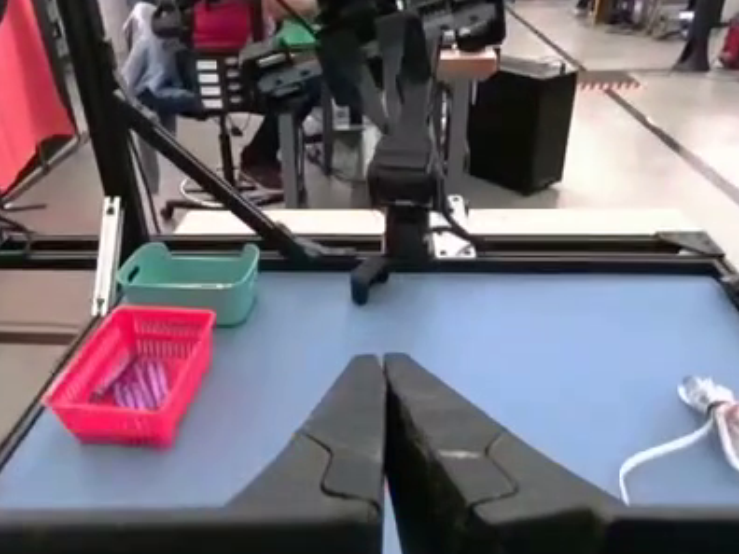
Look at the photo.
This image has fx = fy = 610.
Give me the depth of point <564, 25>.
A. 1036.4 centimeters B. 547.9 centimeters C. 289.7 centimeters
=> B
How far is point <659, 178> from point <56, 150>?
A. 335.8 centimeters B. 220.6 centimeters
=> A
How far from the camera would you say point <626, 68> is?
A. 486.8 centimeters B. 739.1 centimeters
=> A
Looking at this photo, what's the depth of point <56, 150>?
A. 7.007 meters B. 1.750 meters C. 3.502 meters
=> C
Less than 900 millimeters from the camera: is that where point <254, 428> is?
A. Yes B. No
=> A
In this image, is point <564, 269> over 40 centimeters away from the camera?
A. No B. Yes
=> B
